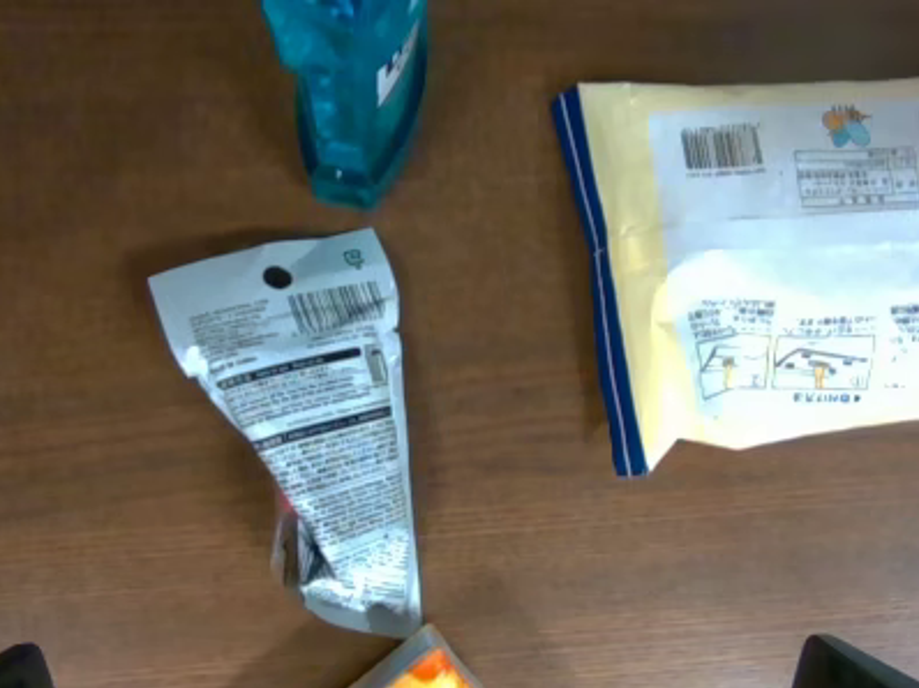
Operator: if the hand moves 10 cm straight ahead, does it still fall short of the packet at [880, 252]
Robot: yes
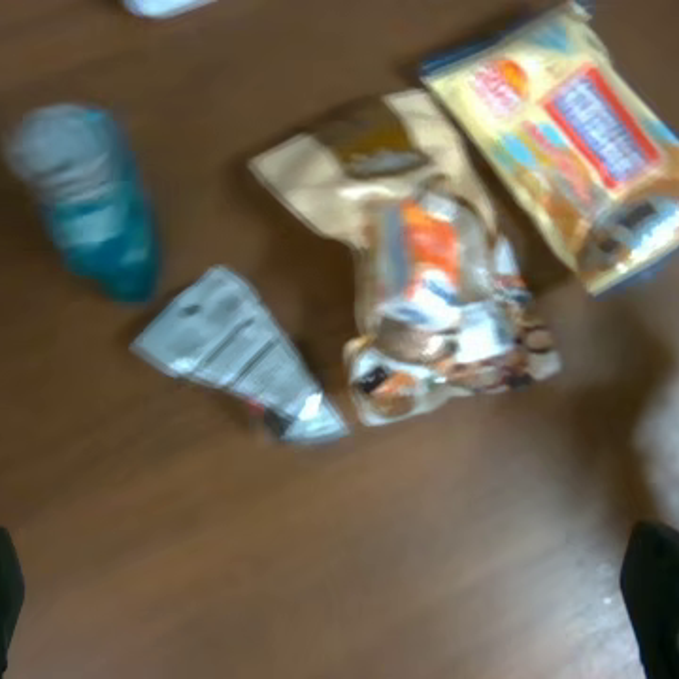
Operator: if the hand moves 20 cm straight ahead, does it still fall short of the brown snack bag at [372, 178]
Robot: yes
